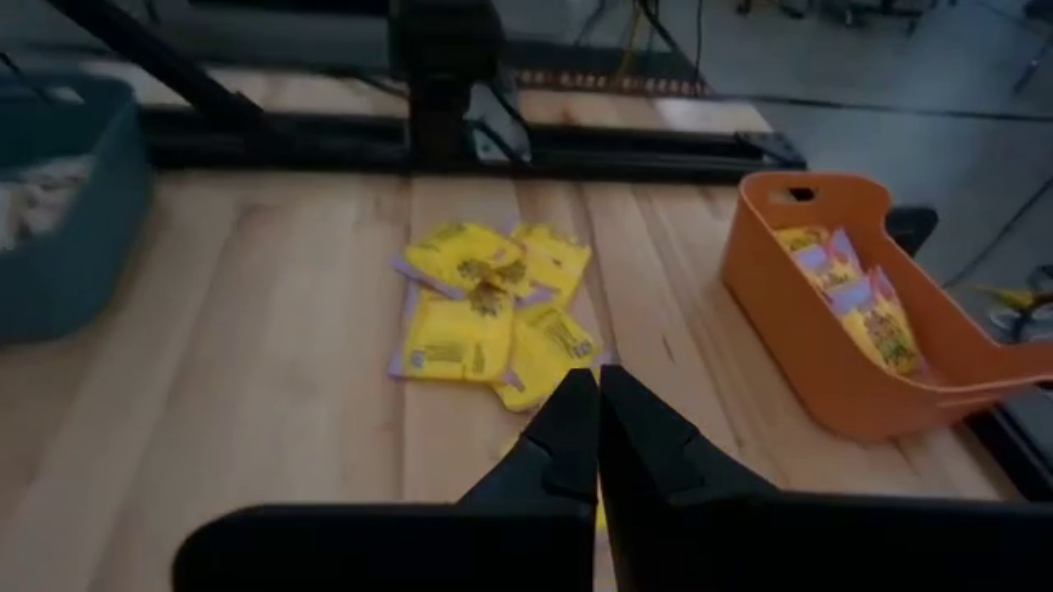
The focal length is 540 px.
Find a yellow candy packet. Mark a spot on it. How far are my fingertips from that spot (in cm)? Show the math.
Where the fingertips would meet: pixel (583, 389), depth ≈ 10.9 cm
Yellow candy packet: pixel (454, 347), depth ≈ 34.7 cm
Ahead = object depth - fingertip depth = 34.7 - 10.9 = 23.8 cm
Right of the fingertips ≈ -6.0 cm
Down from the fingertips ≈ 1.3 cm
Straight-line distance = sqrt(ahead^2 + right^2 + down^2) = sqrt(23.8^2 + (-6.0)^2 + 1.3^2) = 24.6 cm
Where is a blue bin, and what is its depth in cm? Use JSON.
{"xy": [60, 270], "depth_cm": 29.9}
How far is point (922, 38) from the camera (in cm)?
373.9
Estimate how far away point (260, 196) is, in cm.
44.3
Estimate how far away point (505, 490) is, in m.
0.060
